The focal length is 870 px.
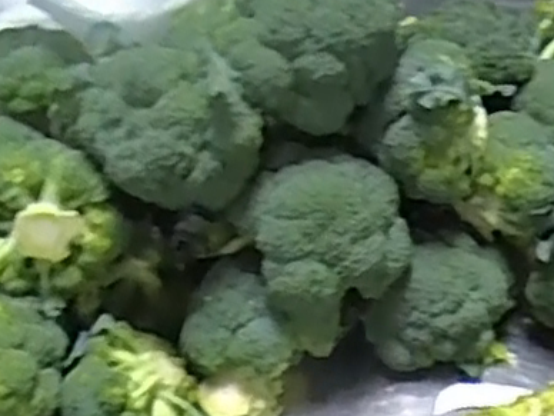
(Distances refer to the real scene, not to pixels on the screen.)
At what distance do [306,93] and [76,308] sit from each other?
264mm

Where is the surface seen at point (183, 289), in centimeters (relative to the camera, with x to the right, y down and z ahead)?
(-7.6, 6.6, 70.8)

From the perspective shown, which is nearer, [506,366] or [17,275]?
[17,275]

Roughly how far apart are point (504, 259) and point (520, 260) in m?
0.031

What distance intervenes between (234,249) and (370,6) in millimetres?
229

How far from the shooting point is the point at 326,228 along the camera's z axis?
1.954 ft

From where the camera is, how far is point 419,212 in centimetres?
69.2

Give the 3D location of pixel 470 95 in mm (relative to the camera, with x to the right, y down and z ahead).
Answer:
(137, -80, 612)

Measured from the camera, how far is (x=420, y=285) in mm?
651

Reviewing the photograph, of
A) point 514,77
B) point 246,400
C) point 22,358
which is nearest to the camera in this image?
point 22,358

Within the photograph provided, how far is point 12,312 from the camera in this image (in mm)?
597

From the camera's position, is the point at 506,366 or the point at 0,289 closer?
the point at 0,289

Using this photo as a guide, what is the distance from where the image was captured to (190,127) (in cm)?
56.5

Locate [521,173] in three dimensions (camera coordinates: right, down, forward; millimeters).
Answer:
(188, -26, 661)

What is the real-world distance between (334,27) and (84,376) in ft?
0.971

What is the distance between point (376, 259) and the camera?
0.611m

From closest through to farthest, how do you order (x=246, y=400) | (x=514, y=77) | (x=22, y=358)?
1. (x=22, y=358)
2. (x=246, y=400)
3. (x=514, y=77)

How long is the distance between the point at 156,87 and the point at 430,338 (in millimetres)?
285

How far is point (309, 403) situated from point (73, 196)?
0.243 metres

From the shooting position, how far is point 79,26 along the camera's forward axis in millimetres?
727

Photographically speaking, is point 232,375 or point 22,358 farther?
point 232,375

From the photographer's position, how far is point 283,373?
2.196 ft

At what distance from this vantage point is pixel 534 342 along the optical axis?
2.346 ft
